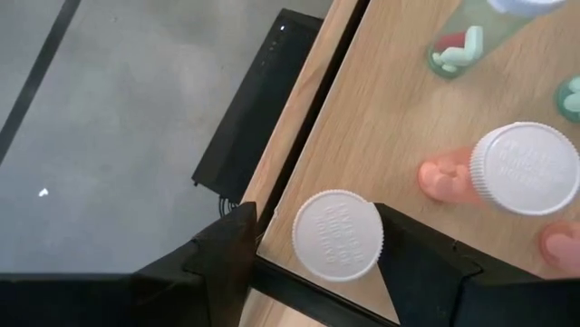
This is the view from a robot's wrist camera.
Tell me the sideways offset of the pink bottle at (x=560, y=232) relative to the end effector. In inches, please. Right 4.2 inches
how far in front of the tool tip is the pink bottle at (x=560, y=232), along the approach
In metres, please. 0.012 metres
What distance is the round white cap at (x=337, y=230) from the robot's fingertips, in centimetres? 3.4 centimetres
